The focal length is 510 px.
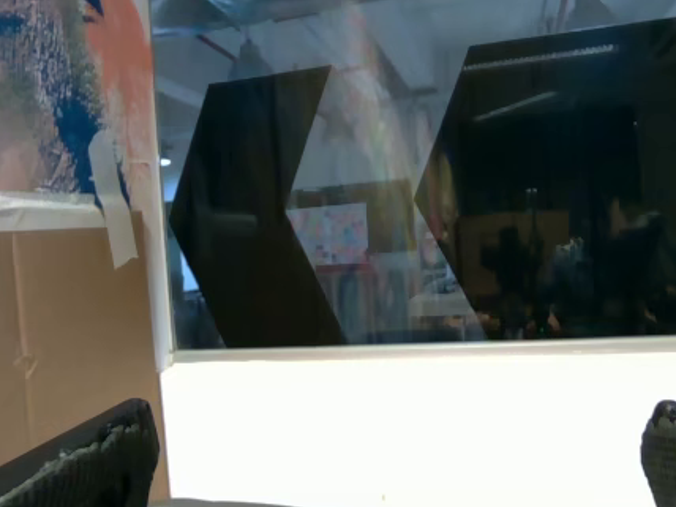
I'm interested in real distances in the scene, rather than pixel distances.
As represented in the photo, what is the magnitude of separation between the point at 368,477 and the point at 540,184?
18.82 inches

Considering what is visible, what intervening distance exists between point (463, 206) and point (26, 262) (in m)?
0.545

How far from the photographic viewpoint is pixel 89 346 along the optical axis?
2.289ft

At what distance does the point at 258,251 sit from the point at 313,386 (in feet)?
0.728

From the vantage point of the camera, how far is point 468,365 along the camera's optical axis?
2.235ft

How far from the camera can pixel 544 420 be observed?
0.652m

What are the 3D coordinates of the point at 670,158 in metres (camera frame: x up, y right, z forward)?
(0.124, 0.436, 0.624)

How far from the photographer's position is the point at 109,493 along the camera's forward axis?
0.091m

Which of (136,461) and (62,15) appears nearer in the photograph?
(136,461)

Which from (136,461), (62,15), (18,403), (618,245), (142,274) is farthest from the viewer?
(142,274)

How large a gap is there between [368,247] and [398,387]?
205 mm

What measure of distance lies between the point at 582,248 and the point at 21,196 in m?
0.696

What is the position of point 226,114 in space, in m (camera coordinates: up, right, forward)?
(0.217, -0.170, 0.819)

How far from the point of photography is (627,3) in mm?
629

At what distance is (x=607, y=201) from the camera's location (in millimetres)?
652

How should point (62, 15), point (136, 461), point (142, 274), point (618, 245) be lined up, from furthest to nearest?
1. point (142, 274)
2. point (62, 15)
3. point (618, 245)
4. point (136, 461)

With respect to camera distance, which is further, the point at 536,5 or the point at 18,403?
the point at 536,5

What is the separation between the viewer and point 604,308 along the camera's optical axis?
26.00 inches

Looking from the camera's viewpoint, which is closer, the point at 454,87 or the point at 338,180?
the point at 454,87

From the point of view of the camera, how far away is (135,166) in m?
0.805

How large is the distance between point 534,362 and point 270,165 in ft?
1.570

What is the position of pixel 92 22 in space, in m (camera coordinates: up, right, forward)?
(0.320, -0.338, 0.744)

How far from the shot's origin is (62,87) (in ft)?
2.280
